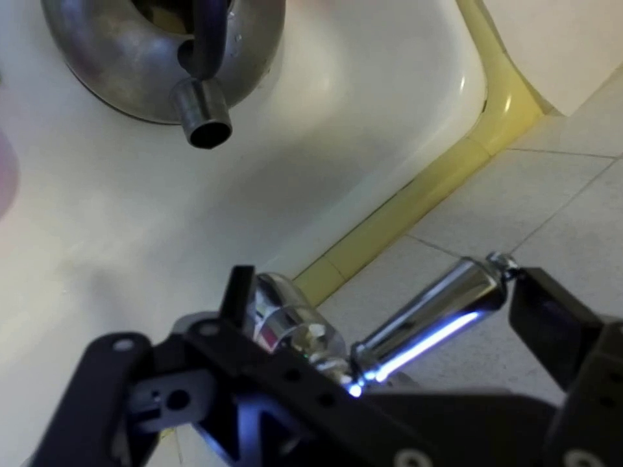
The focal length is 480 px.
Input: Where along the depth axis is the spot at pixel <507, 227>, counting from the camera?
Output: 315 mm from the camera.
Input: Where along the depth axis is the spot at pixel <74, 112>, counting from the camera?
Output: 412 mm from the camera.
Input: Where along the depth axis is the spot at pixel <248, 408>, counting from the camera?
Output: 93 mm from the camera.
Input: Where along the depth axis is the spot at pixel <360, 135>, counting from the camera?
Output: 456 mm from the camera.
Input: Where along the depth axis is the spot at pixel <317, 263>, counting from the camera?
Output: 378 mm from the camera.
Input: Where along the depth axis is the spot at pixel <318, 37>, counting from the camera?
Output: 477 mm from the camera.
